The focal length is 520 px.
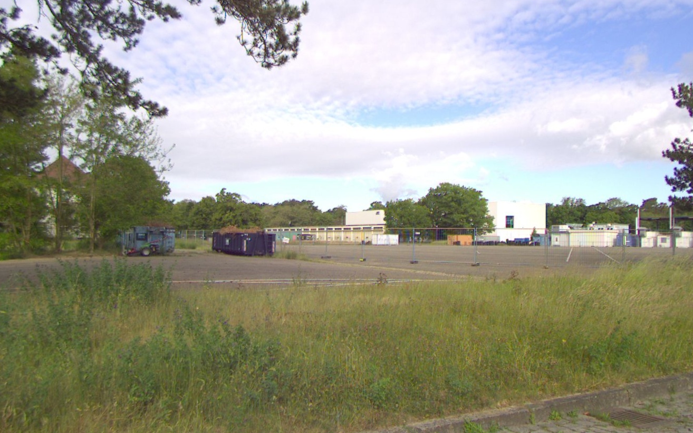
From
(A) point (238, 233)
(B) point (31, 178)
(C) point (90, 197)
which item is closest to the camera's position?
(B) point (31, 178)

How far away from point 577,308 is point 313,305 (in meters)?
3.82

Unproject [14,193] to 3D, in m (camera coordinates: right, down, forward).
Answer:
(-17.39, -1.17, 26.09)

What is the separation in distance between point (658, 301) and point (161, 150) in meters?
27.7

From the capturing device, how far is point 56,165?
90.3ft

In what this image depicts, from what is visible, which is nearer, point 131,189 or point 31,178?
point 31,178

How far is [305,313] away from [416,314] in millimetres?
1653

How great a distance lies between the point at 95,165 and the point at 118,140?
2.50 metres

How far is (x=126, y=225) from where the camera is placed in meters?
30.4

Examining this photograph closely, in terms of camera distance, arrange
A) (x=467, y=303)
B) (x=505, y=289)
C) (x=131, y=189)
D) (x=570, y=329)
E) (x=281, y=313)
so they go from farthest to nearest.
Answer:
(x=131, y=189)
(x=505, y=289)
(x=467, y=303)
(x=281, y=313)
(x=570, y=329)

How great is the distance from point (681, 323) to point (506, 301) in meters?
2.40

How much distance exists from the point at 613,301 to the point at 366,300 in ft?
12.8

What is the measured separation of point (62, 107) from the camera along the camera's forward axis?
91.6 ft

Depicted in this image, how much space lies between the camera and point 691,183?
30.4m

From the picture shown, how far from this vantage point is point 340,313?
7.80 meters

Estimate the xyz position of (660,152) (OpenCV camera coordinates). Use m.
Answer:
(18.23, -3.54, 31.73)

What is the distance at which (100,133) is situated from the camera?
27.3 meters

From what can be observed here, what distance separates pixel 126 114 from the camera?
28.6m

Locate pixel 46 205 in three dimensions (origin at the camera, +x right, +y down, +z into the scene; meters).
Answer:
(-14.93, -0.52, 24.91)

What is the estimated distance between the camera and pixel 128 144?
28.3 m

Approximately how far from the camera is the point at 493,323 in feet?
24.6

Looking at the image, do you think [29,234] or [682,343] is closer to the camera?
[682,343]

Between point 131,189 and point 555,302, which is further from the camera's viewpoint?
point 131,189
